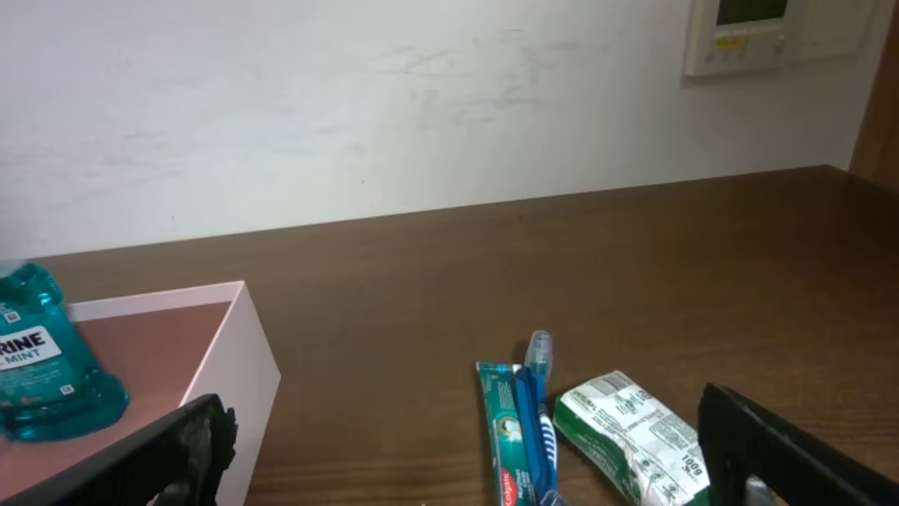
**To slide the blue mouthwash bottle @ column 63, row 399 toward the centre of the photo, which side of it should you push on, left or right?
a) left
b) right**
a)

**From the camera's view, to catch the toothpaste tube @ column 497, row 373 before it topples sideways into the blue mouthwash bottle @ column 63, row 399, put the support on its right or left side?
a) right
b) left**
b)

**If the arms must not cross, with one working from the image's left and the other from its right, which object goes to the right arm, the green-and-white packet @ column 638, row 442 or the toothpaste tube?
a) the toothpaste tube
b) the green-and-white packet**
b)

